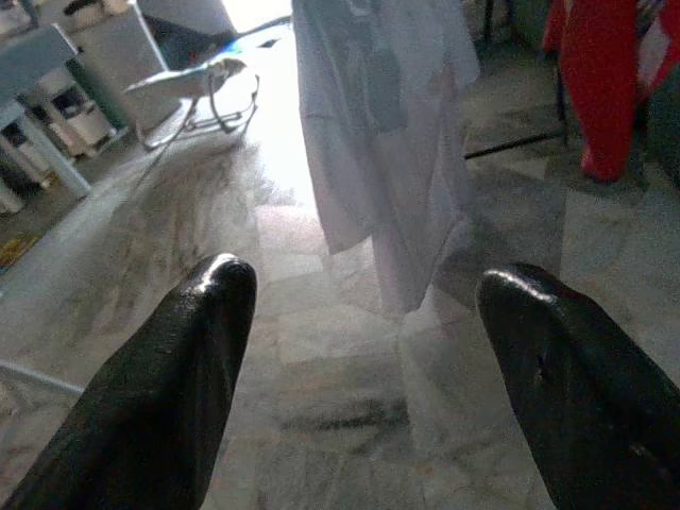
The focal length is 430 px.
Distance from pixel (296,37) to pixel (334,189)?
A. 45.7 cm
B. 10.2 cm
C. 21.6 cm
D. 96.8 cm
C
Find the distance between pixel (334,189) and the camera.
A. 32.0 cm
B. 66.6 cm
B
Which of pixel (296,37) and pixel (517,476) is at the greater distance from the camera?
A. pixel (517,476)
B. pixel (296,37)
A
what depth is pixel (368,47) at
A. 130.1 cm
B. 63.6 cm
B
